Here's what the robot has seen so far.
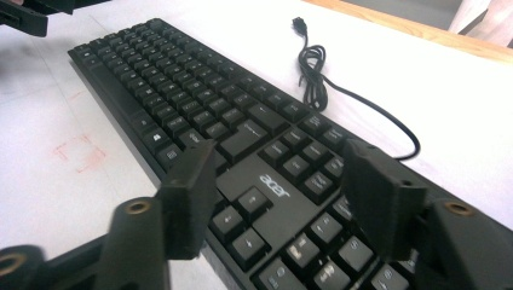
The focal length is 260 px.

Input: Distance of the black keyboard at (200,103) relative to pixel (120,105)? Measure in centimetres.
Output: roughly 7.2 centimetres
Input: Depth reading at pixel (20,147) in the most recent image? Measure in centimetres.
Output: roughly 22.8 centimetres
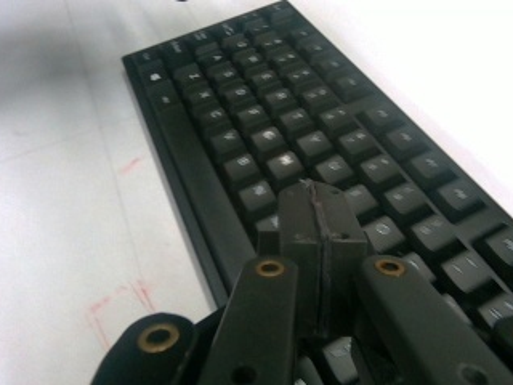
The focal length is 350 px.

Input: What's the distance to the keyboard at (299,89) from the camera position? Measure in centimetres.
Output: roughly 19.7 centimetres
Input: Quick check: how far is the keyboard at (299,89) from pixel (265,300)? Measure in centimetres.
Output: roughly 15.8 centimetres
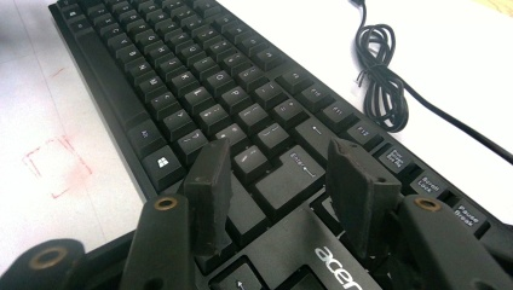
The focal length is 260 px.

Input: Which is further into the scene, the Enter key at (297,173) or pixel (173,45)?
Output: pixel (173,45)
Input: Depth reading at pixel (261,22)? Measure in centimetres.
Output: roughly 25.1 centimetres
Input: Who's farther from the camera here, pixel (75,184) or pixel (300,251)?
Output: pixel (75,184)
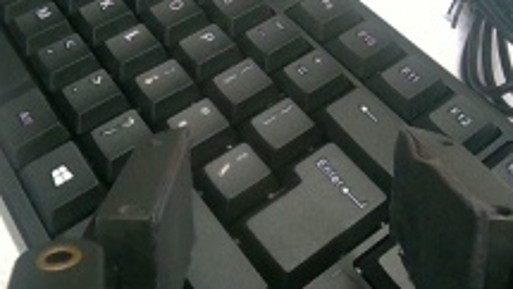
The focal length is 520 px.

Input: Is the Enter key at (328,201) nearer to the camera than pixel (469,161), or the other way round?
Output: pixel (469,161)
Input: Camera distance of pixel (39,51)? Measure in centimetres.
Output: roughly 16.1 centimetres
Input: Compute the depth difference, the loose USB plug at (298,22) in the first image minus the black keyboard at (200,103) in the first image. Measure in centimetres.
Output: roughly 13.4 centimetres
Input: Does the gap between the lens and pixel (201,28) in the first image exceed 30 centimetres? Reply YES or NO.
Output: YES
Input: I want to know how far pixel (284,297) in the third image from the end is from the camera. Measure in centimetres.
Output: roughly 6.1 centimetres
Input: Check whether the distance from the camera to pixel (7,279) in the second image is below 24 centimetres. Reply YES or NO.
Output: YES
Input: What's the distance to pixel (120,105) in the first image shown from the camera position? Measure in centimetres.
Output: roughly 23.4 centimetres
